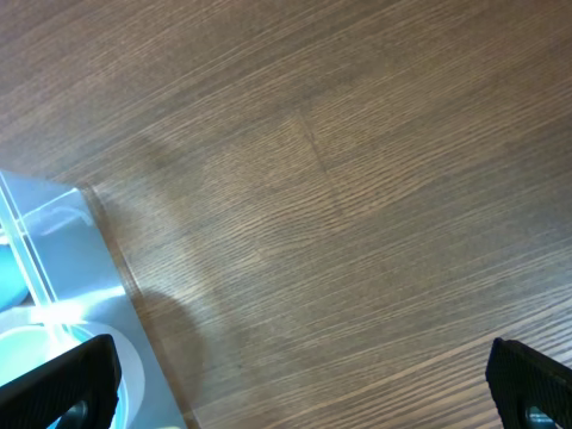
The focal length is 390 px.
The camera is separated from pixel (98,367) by nine centimetres.
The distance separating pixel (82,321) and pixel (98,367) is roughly twenty-one centimetres.
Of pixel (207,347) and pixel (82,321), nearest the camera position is pixel (82,321).
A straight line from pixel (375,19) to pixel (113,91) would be twenty-three centimetres long.
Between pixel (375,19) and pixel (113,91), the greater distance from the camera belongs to pixel (113,91).
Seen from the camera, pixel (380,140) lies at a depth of thirty centimetres.
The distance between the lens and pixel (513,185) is twenty-eight centimetres.
